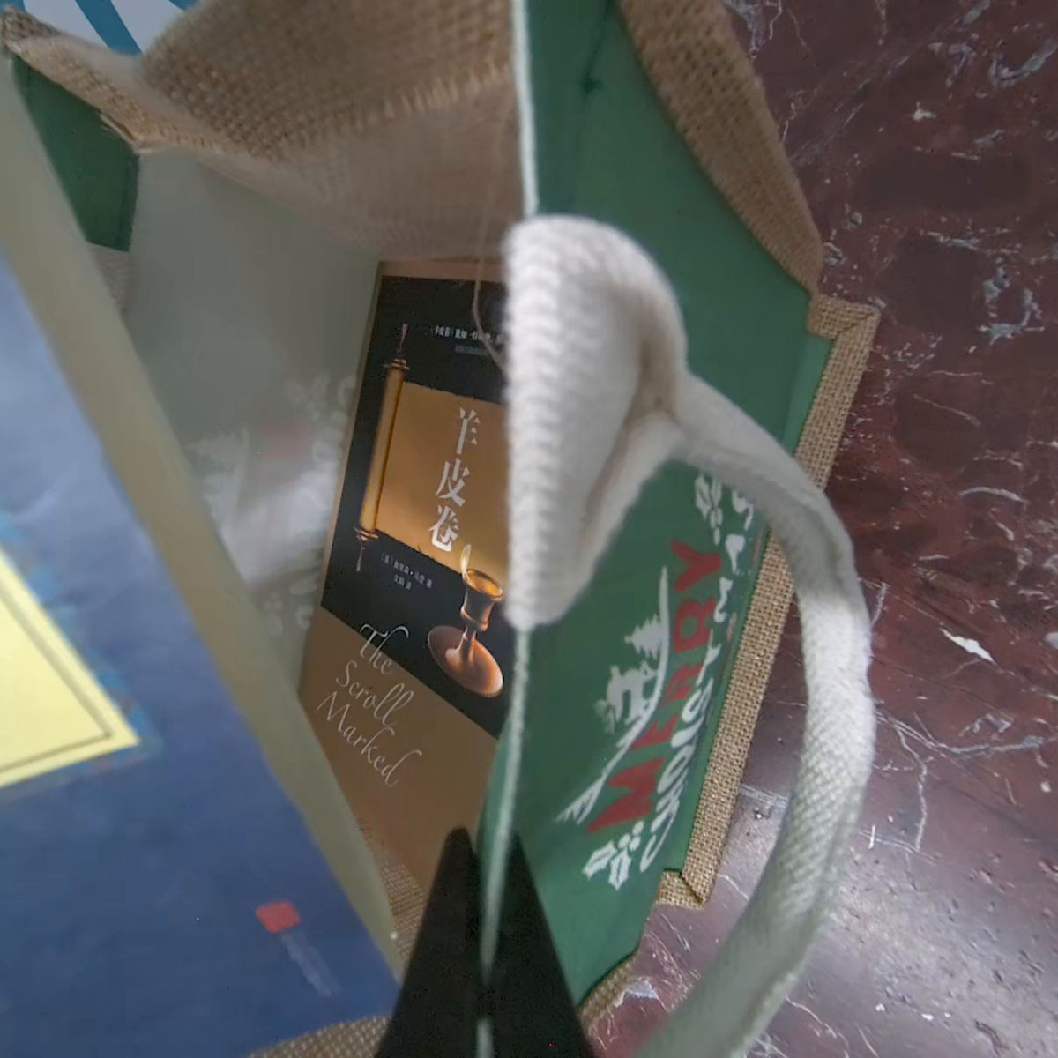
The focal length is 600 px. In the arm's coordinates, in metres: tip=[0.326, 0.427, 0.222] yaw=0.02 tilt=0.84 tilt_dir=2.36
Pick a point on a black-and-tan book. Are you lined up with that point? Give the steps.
Black-and-tan book: pixel (425, 549)
Where the gripper would land if it went straight down: (649, 760)
Error right in the image: about -0.096 m
Error up in the image: about 0.053 m
Image right, in the arm's axes = (cos(yaw), sin(yaw)) = (cos(0.02), sin(0.02)) = (1.000, 0.020)
Image up, in the arm's axes = (-sin(yaw), cos(yaw)) = (-0.020, 1.000)
Move = error right * image right + error up * image up = -0.096 * (1.000, 0.020) + 0.053 * (-0.020, 1.000) = (-0.097, 0.051) m
New position = tip + move = (0.326, 0.427) + (-0.097, 0.051) = (0.229, 0.478) m
Length of the move = sqrt((-0.097)^2 + 0.051^2) = 0.110 m
Lined up (within 0.02 m)? 0.110 >= 0.02, so no
